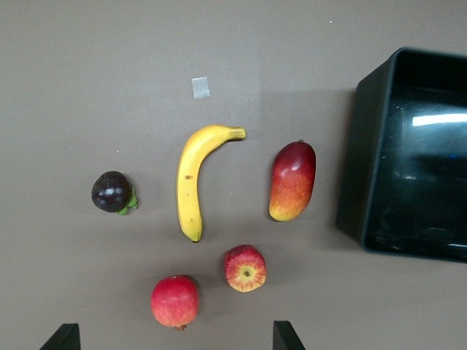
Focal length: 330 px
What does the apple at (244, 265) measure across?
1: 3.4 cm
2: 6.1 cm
2: 6.1 cm
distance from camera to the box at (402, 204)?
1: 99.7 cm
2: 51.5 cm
2: 51.5 cm
